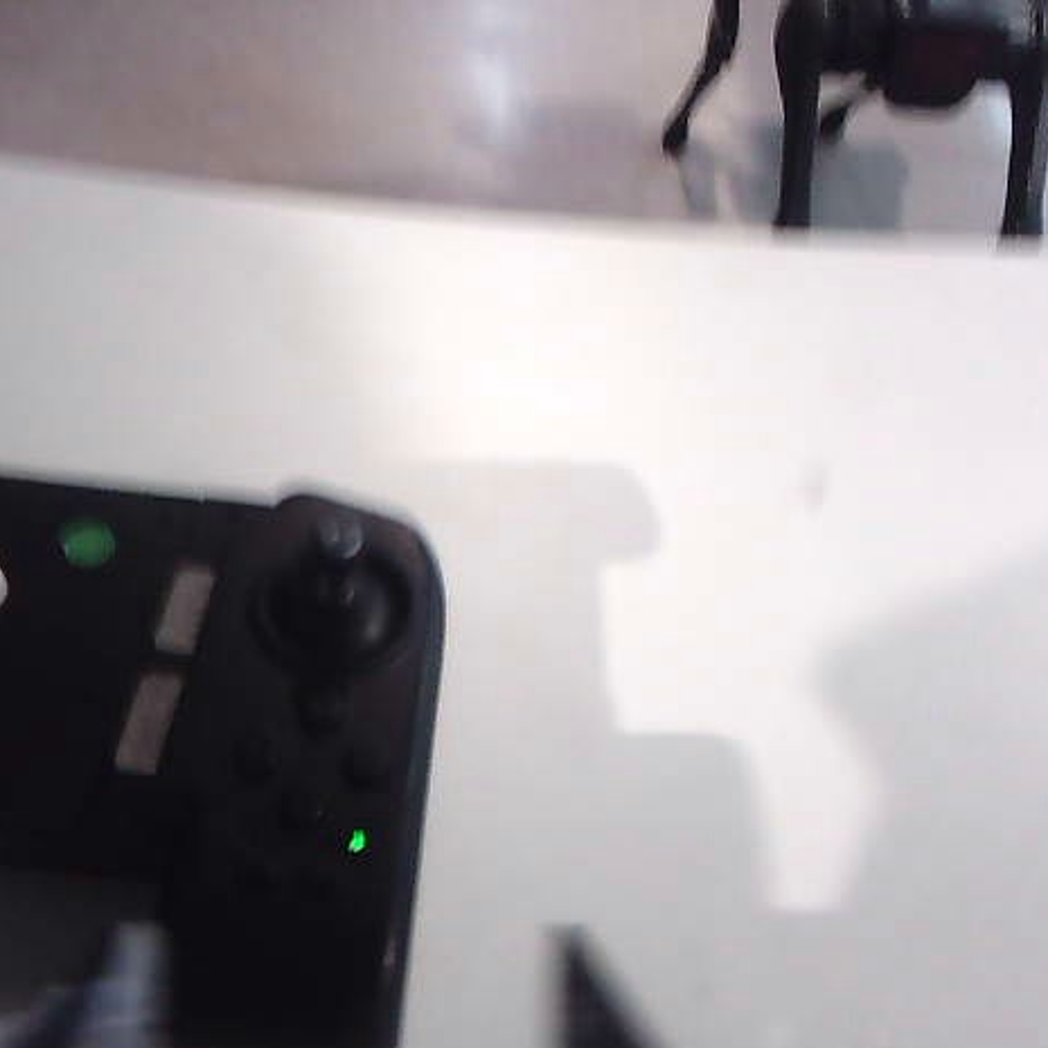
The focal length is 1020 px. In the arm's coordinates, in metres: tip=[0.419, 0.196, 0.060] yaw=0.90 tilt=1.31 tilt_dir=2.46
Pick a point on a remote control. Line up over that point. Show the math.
Remote control: pixel (46, 722)
Where the gripper would land: below the image
Gap right in the image ≈ -0.061 m
Gap up in the image ≈ 0.062 m
Image right, in the arm's axes = (cos(yaw), sin(yaw)) = (cos(0.90), sin(0.90)) = (0.622, 0.783)
Image up, in the arm's axes = (-sin(yaw), cos(yaw)) = (-0.783, 0.622)
Move = gap right * image right + gap up * image up = -0.061 * (0.622, 0.783) + 0.062 * (-0.783, 0.622) = (-0.086, -0.009) m
New position = tip + move = (0.419, 0.196) + (-0.086, -0.009) = (0.333, 0.187) m
Length of the move = sqrt((-0.086)^2 + (-0.009)^2) = 0.086 m
Lined up to begin with (within 0.02 m)? 0.086 >= 0.02, so no
